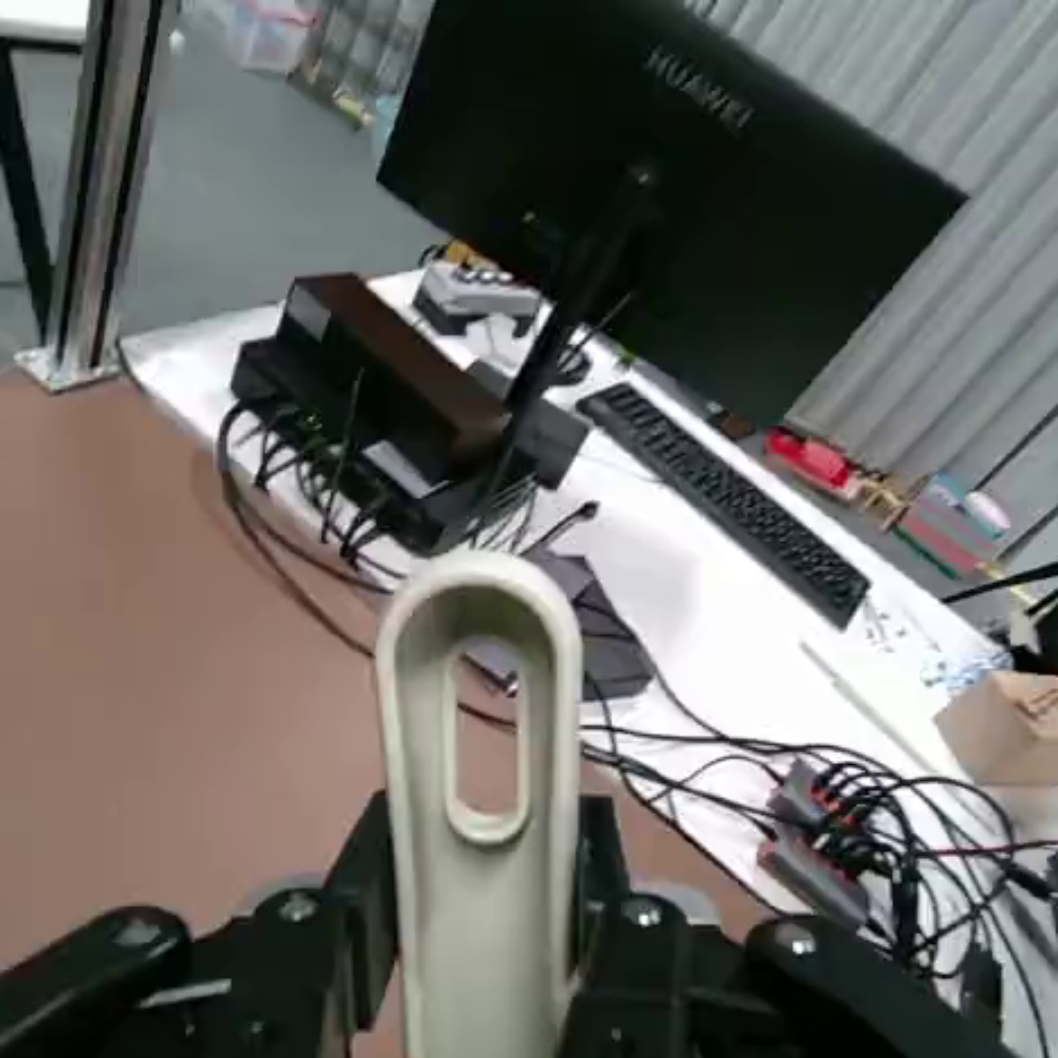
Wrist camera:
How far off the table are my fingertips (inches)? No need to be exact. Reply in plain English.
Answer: The tips are 15in up.
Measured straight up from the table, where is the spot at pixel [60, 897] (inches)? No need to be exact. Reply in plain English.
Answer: It's 0in up.
